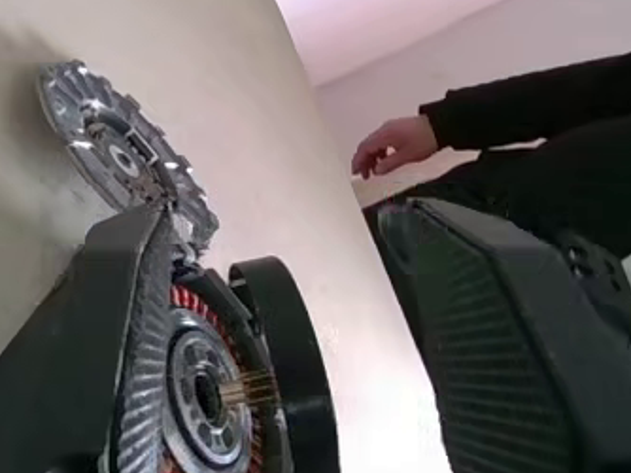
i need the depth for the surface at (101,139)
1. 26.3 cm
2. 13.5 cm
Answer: 1
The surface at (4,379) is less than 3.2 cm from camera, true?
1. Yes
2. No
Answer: 2
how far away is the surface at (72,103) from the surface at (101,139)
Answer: 1.7 cm
